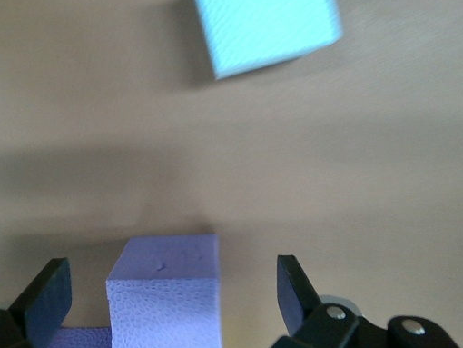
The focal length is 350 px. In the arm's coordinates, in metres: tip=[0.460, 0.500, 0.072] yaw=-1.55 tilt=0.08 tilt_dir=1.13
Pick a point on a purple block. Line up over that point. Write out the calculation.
Purple block: at (165, 293)
Where the gripper would land: (188, 214)
Error right in the image ≈ -0.007 m
Error up in the image ≈ -0.024 m
Image right, in the arm's axes = (cos(yaw), sin(yaw)) = (cos(-1.55), sin(-1.55)) = (0.021, -1.000)
Image up, in the arm's axes = (-sin(yaw), cos(yaw)) = (1.000, 0.021)
Move = error right × image right + error up × image up = -0.007 × (0.021, -1.000) + (-0.024) × (1.000, 0.021) = (-0.024, 0.006) m
New position = tip + move = (0.460, 0.500) + (-0.024, 0.006) = (0.436, 0.506) m
Distance to move = √((-0.024)² + 0.006²) = 0.025 m
Lined up before moving (within 0.02 m)? 0.025 ≥ 0.02, so no
